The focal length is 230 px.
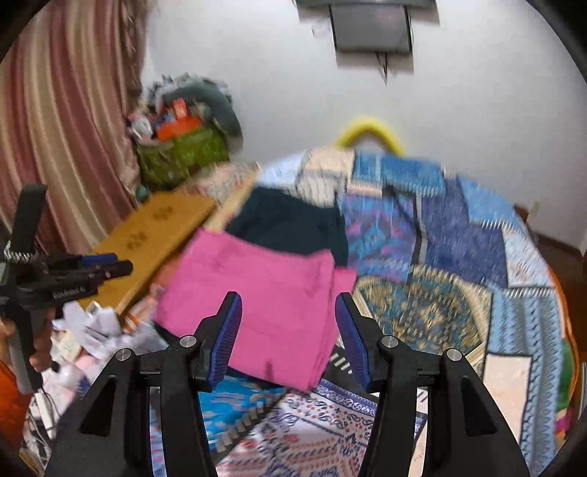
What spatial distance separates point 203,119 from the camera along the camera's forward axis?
1.248 meters

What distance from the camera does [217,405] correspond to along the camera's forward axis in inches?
7.10

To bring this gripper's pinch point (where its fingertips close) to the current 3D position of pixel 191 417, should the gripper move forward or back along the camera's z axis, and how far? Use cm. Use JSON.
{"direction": "back", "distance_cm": 8.5}

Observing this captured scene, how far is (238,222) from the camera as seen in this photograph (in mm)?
376

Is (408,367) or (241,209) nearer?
(408,367)

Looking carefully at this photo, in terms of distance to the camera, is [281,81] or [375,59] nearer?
[375,59]

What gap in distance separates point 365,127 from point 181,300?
1.238 m

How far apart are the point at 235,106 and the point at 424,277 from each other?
1551 millimetres

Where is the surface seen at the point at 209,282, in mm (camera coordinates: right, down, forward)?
(-110, 54, 305)

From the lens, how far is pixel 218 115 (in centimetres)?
127.2

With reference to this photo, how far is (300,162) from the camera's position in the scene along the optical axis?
1.978 feet

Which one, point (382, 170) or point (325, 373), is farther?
point (382, 170)

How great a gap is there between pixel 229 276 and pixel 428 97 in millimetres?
1266

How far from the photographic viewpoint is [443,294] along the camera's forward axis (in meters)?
0.258

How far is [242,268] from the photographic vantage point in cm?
31.4

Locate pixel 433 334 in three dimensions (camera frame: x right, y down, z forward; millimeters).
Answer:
(186, 115, 228)

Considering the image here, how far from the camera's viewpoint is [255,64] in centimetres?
107.4

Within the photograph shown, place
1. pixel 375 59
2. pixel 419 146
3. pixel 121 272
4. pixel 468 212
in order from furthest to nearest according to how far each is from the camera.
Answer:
pixel 419 146 > pixel 375 59 > pixel 468 212 > pixel 121 272

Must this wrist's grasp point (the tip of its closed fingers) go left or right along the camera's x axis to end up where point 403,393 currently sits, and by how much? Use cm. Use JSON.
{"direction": "right", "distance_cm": 3.4}

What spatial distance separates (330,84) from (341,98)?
10.0 cm

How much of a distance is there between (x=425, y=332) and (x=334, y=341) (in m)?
0.123

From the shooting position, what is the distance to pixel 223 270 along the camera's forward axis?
316 millimetres

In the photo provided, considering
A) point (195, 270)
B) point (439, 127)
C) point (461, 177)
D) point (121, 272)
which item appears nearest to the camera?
point (121, 272)

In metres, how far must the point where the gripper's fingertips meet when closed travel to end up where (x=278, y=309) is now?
0.128

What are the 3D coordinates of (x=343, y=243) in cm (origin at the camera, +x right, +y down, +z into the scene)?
(9.1, 0.0, 35.7)

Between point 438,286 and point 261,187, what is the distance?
34.0 cm

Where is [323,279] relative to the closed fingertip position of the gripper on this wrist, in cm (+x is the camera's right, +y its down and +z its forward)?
(4.0, 0.4, 12.7)
